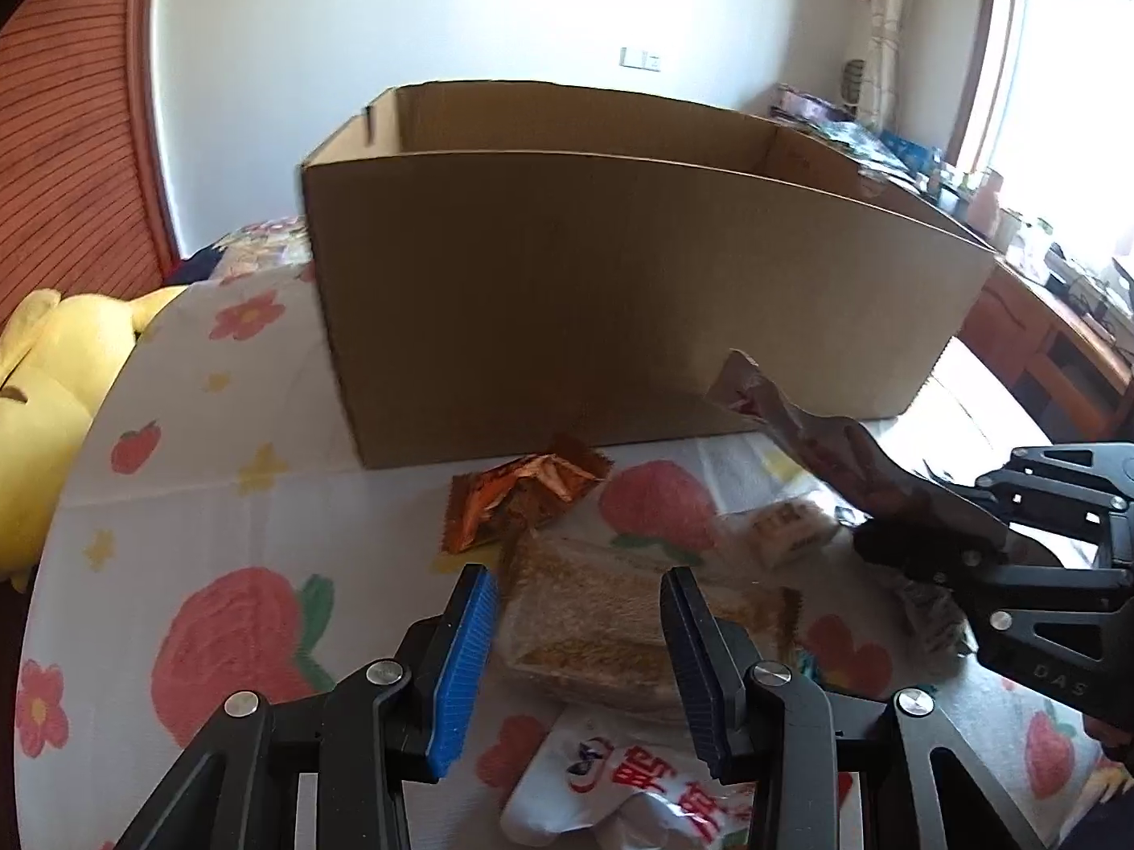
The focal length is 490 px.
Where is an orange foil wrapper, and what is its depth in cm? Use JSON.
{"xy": [530, 490], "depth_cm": 15.7}
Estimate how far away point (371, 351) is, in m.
0.141
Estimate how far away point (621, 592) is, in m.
0.136
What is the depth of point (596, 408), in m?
0.184
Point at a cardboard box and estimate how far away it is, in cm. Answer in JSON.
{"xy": [534, 262], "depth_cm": 13.2}
